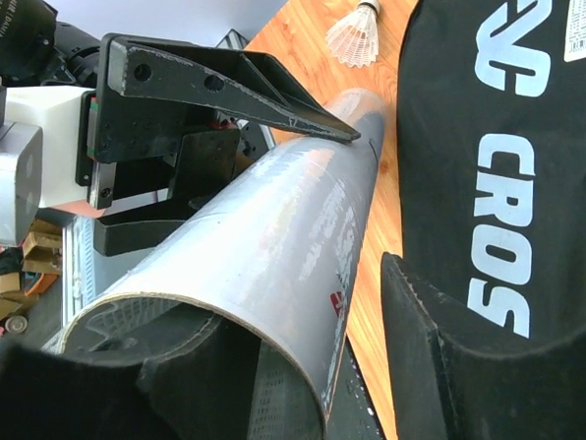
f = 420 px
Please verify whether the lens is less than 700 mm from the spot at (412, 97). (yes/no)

Yes.

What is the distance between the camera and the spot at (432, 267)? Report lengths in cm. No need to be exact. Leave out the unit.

37

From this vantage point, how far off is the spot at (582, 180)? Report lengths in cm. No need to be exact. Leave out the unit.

30

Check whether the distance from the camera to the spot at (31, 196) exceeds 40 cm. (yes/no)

No.

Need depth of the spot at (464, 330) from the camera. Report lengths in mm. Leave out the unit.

77

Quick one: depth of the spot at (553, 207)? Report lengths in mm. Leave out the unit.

314

